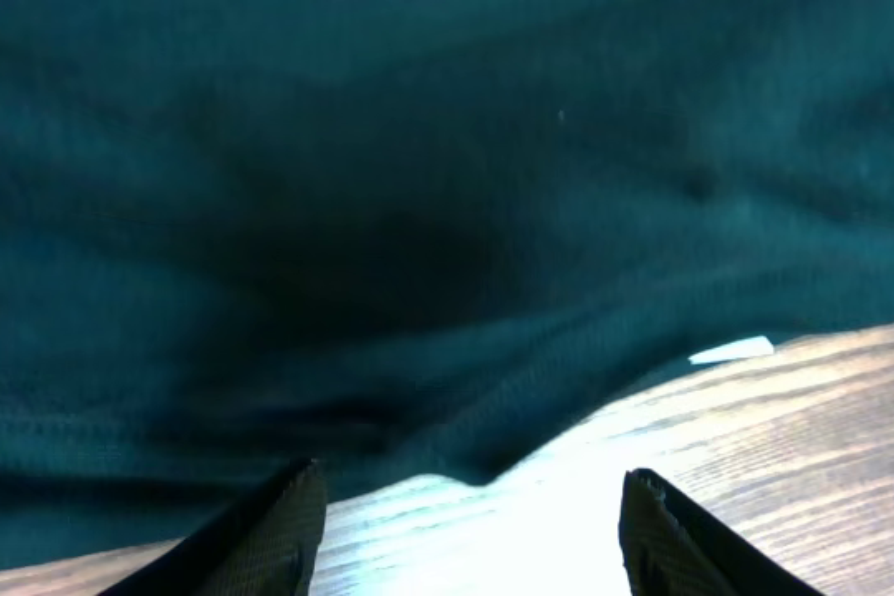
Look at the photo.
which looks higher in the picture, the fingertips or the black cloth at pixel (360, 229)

The black cloth at pixel (360, 229).

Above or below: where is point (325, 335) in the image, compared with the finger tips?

Above.

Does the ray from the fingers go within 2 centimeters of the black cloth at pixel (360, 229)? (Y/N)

N.

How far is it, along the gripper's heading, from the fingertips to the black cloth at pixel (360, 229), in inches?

3.1

